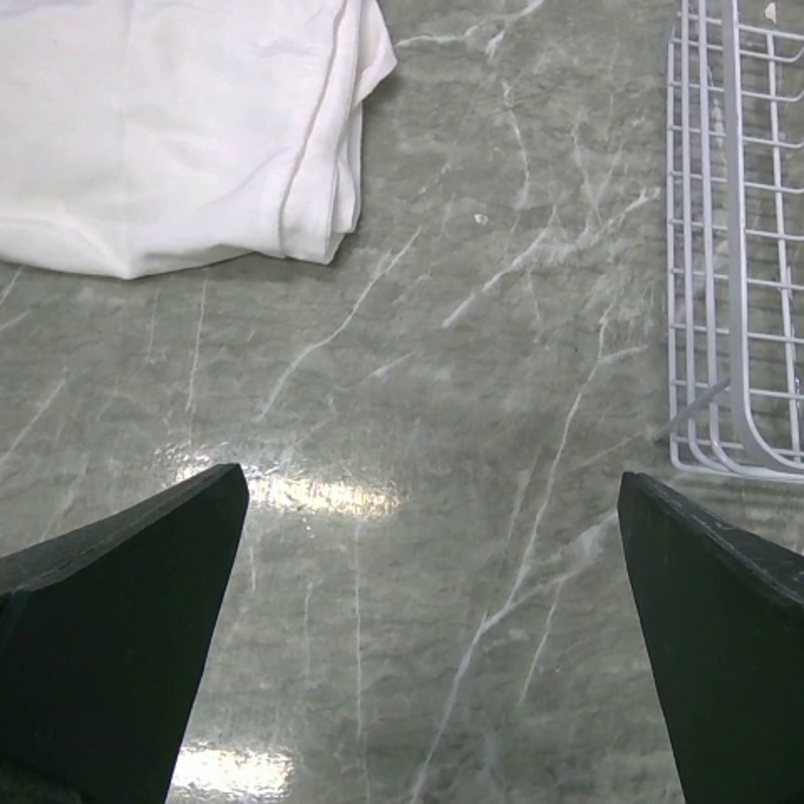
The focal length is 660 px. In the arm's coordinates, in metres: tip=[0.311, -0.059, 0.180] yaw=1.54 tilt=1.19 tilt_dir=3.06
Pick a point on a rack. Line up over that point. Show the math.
Rack: at (794, 252)
Where the gripper would land: (395, 549)
Error right in the picture ~ 0.223 m
Error up in the picture ~ 0.173 m
Picture right, in the arm's axes = (cos(yaw), sin(yaw)) = (cos(1.54), sin(1.54)) = (0.031, 1.000)
Picture up, in the arm's axes = (-sin(yaw), cos(yaw)) = (-1.000, 0.031)
Move = error right * picture right + error up * picture up = 0.223 * (0.031, 1.000) + 0.173 * (-1.000, 0.031) = (-0.166, 0.228) m
New position = tip + move = (0.311, -0.059) + (-0.166, 0.228) = (0.145, 0.169) m
Distance to move = sqrt((-0.166)**2 + 0.228**2) = 0.282 m
Already lined up (within 0.02 m)? 0.282 >= 0.02, so no
